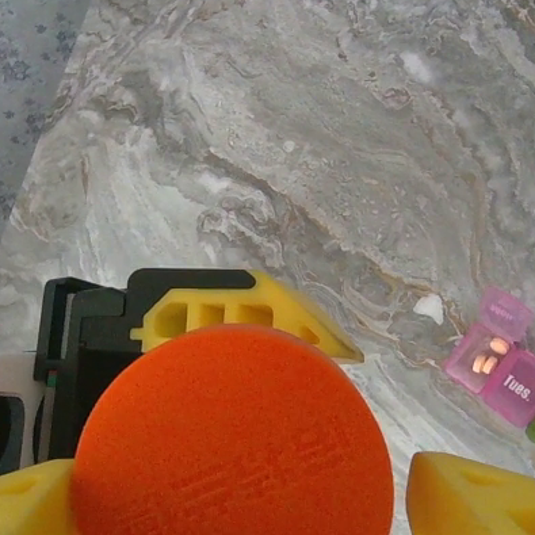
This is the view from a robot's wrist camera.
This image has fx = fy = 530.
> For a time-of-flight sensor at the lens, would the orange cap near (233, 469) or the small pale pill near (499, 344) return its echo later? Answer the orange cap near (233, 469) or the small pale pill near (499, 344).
the small pale pill
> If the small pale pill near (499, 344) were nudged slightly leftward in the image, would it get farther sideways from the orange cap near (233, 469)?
no
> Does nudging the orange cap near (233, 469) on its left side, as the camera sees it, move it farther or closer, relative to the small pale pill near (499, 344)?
closer
